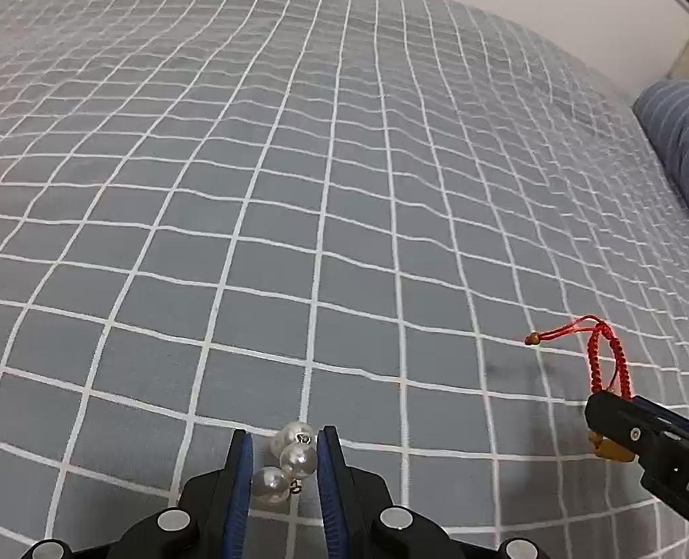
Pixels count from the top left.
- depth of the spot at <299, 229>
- 254 mm
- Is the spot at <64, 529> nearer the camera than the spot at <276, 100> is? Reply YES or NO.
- YES
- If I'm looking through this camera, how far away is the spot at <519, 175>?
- 413 mm
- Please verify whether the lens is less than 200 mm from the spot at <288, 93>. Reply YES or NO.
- NO
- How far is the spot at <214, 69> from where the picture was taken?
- 398 mm
